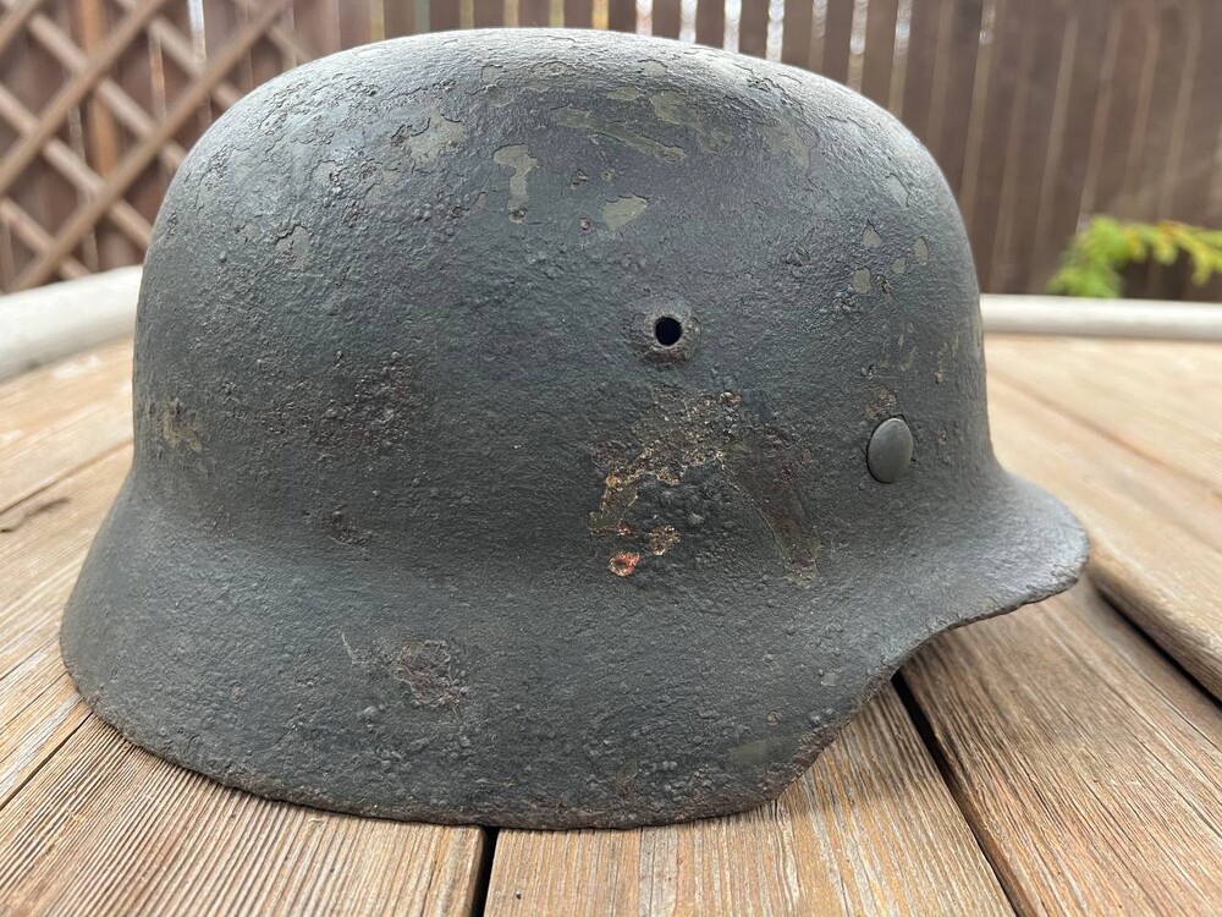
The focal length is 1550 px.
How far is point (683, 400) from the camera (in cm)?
42.5
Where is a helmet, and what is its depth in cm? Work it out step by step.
Position in the image: (546, 434)
Endpoints: (99, 537), (979, 339)
Apparent span = √((979 - 99)² + (537 - 339)²) = 902 px
Physical span ≈ 25.0 cm
Distance = focal length · physical span / apparent span = 1550 · 25.0 / 902 = 43.0 cm
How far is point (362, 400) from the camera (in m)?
0.427
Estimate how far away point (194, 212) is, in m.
0.455
